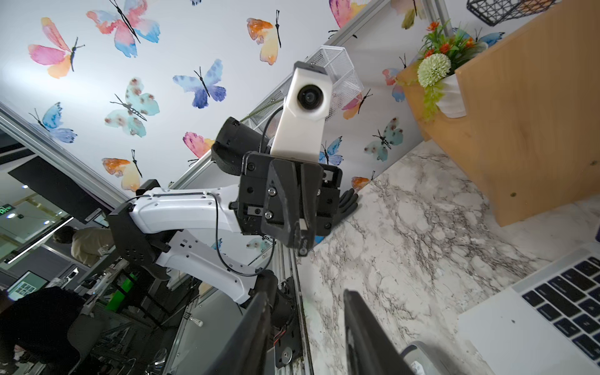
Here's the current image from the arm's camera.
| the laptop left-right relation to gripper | Right. |
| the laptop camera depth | 27.5 cm. |
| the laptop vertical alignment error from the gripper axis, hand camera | 19.3 cm down. |
